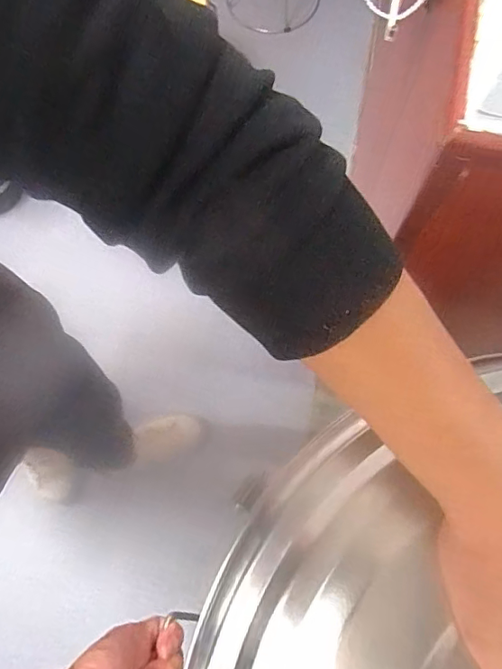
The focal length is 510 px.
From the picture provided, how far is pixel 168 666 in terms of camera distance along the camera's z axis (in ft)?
1.368

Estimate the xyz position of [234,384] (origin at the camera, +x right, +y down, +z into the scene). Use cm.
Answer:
(-4.7, 10.9, 145.7)

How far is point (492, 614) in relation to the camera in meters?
0.286

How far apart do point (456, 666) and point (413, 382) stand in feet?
0.549

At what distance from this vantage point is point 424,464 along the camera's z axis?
0.269m

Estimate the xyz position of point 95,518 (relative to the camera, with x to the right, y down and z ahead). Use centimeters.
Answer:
(-40.7, 44.7, 142.6)

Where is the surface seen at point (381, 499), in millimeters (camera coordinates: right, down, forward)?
(81, 94, 340)

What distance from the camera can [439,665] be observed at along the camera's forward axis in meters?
0.314

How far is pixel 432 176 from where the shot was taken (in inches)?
16.46

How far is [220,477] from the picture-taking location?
4.695ft

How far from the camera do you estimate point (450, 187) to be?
0.423 m

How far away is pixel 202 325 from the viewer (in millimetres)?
1471

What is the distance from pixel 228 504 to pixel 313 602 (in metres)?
1.104

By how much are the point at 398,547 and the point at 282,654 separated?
95 mm

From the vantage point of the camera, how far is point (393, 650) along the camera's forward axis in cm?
32.2
